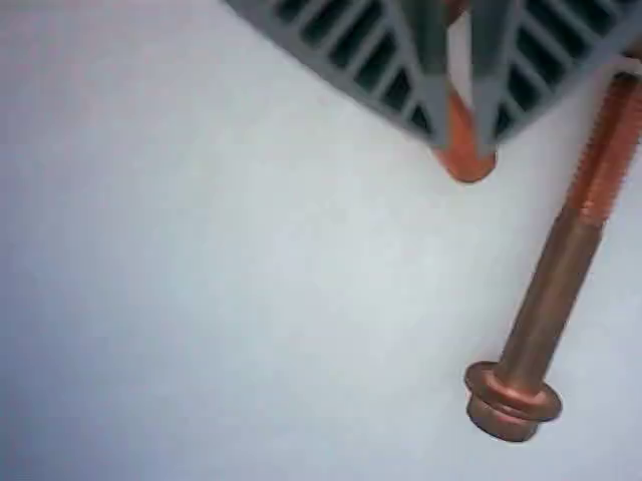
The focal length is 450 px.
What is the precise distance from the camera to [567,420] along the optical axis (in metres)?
0.138

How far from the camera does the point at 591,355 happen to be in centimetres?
14.4

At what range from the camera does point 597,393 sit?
139 millimetres

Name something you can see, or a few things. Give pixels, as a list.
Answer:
- copper bolt [463, 164]

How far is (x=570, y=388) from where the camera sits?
142 mm
